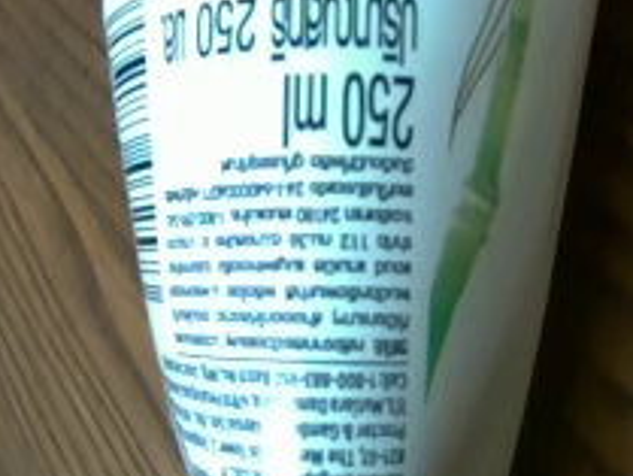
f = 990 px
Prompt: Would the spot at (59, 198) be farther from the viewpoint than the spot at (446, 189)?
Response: Yes

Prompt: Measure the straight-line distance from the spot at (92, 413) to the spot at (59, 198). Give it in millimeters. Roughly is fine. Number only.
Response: 43

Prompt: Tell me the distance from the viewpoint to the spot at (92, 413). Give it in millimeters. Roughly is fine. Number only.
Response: 191

